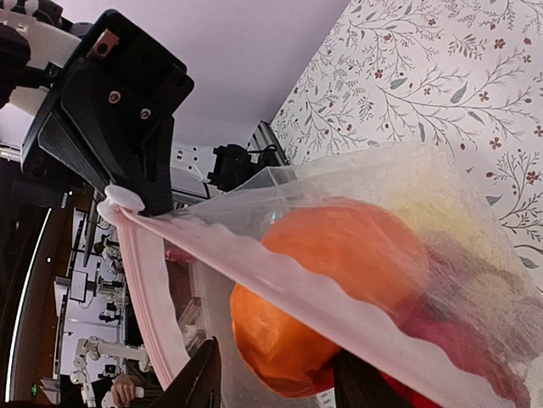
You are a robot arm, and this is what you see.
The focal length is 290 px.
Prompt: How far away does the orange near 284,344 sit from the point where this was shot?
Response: roughly 8.3 centimeters

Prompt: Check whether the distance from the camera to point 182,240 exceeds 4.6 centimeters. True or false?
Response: true

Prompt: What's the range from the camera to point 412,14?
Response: roughly 36.9 centimeters

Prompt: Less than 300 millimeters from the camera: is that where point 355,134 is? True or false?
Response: false

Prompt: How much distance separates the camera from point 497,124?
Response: roughly 24.5 centimeters

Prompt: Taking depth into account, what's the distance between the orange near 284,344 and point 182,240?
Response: roughly 4.5 centimeters

